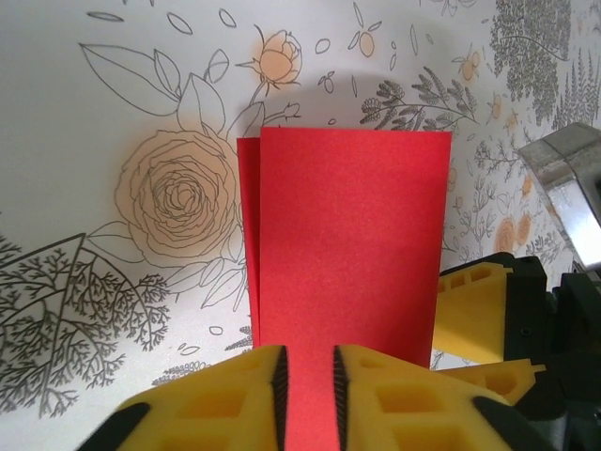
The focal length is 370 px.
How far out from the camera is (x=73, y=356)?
0.096m

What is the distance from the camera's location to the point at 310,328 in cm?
13.5

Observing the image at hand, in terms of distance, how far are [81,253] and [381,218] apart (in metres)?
0.091

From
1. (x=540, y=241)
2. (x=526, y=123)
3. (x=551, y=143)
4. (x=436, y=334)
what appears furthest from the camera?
(x=540, y=241)

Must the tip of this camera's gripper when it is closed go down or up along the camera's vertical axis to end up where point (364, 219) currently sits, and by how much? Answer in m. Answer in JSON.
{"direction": "up", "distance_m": 0.037}

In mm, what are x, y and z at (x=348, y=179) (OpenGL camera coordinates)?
(15, 15, -121)

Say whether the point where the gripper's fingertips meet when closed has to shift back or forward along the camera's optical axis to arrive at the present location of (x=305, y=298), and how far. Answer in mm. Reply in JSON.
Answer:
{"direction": "forward", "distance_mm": 37}

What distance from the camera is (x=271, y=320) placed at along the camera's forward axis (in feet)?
0.430

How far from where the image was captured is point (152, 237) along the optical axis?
4.12 inches

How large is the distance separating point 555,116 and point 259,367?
0.358 meters

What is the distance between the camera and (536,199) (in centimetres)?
31.9

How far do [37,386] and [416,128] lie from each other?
0.583ft

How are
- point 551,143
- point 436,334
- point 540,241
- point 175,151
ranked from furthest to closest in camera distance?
point 540,241, point 436,334, point 551,143, point 175,151

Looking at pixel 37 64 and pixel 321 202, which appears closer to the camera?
pixel 37 64

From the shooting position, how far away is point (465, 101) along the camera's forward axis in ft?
0.691

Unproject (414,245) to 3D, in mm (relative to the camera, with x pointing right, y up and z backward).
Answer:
(40, -7, -132)

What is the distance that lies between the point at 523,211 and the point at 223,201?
279 mm

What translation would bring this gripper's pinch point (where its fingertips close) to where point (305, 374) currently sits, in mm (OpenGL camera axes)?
(-1, -23, -47)

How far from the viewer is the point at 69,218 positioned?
90mm

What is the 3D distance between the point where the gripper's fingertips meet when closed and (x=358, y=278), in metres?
0.045

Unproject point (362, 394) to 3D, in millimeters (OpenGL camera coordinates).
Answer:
(11, -30, -66)

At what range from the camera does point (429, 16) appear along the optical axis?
17.5cm

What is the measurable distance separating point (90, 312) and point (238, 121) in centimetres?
7.0

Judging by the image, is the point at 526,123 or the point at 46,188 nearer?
the point at 46,188

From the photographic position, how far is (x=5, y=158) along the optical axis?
80mm

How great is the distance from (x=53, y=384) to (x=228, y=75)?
9.8cm
